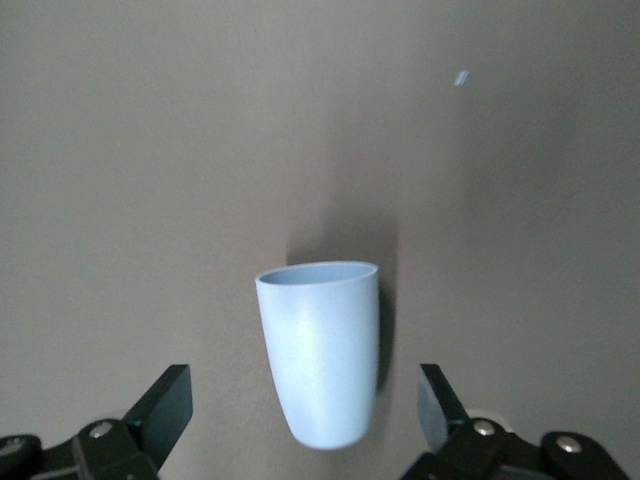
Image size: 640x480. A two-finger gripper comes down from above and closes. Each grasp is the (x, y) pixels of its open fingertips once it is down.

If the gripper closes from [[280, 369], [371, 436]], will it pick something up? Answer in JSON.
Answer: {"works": false, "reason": "finger_hits_object"}

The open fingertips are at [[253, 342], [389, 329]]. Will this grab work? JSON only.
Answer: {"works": true}

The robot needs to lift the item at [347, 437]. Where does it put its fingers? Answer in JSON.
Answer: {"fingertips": [[257, 352], [391, 338]]}

